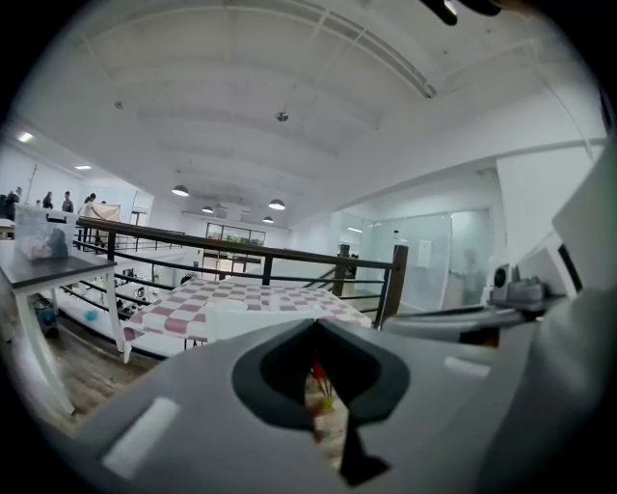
**How far is the table at pixel (192,307) to the point at (201,142)?**
14.5 feet.

**quick q: the table at pixel (192,307) under 3.8 feet from the cam?**
Yes.

**How far away from the viewer does the point at (424,153) sit?**
4.8 feet.

**Tell me how far into the scene the point at (313,127) sits, measured from the camera.**
8.5 feet.

